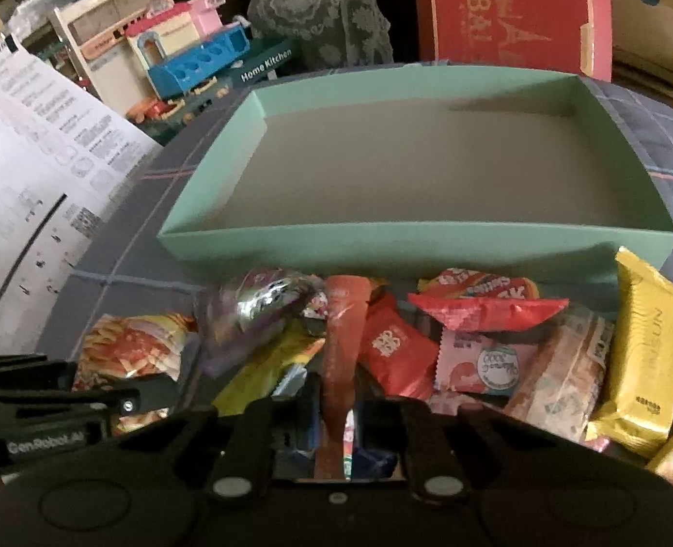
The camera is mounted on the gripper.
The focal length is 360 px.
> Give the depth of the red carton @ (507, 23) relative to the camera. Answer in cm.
Roughly 43 cm
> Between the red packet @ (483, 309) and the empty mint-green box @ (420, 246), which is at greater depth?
The empty mint-green box
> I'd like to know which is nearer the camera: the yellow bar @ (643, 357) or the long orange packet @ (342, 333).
The long orange packet
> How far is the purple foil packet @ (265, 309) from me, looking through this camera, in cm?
Roughly 20 cm
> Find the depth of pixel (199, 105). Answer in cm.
Roughly 72 cm
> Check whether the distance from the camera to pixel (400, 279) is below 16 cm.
No
